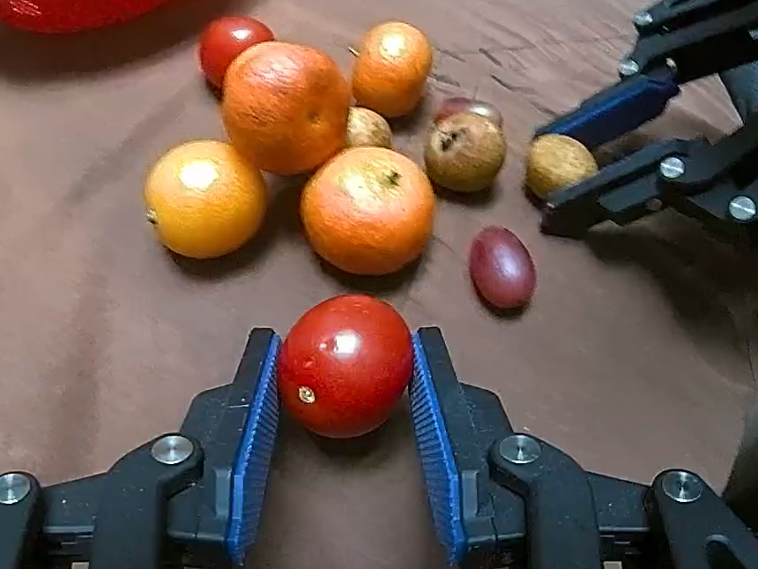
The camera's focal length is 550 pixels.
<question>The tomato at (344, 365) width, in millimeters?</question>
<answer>28 mm</answer>
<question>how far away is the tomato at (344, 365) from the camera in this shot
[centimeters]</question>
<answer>10.6 cm</answer>
